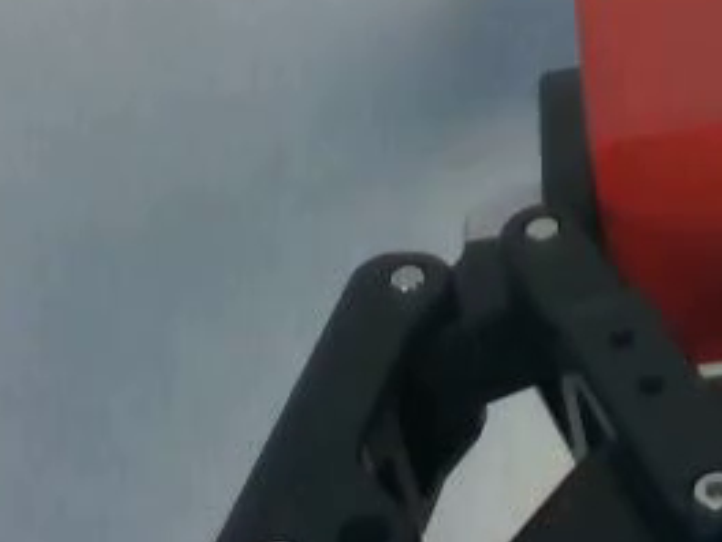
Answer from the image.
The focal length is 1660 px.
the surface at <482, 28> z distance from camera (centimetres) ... 30.5
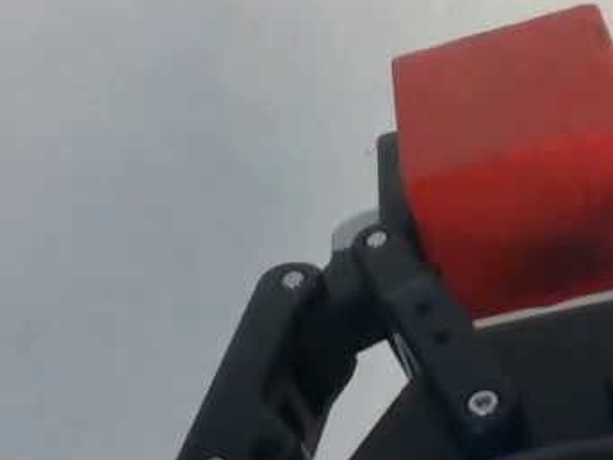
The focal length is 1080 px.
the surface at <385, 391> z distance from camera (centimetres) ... 54.5
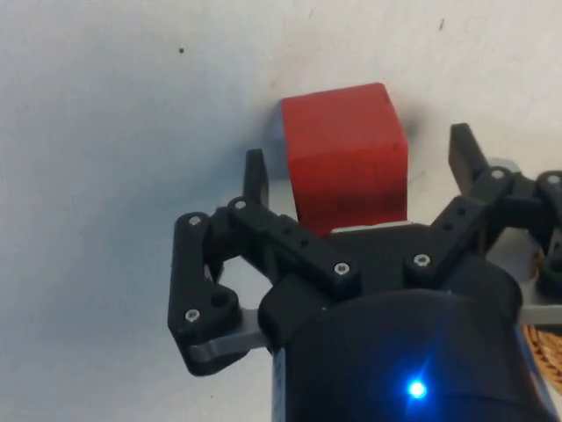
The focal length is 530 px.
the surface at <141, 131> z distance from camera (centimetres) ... 26.3
